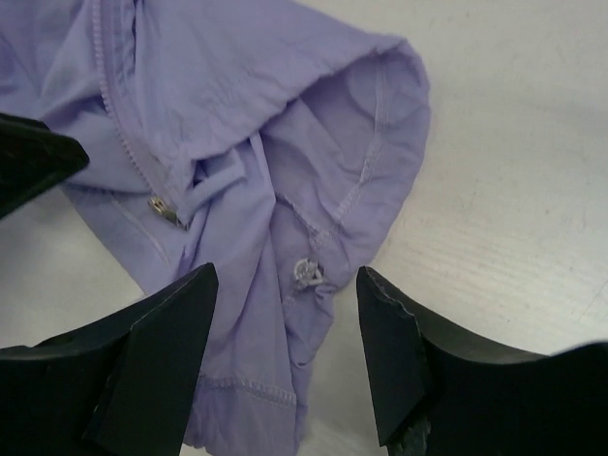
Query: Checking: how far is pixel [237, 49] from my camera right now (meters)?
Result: ~0.19 meters.
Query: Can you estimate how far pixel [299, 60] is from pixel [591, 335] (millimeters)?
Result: ~170 millimeters.
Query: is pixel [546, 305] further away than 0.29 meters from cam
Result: No.
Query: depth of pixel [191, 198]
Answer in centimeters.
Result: ~20 centimeters.
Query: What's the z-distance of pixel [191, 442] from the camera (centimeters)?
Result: ~18 centimeters.
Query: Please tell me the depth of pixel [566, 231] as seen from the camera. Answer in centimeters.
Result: ~16 centimeters.
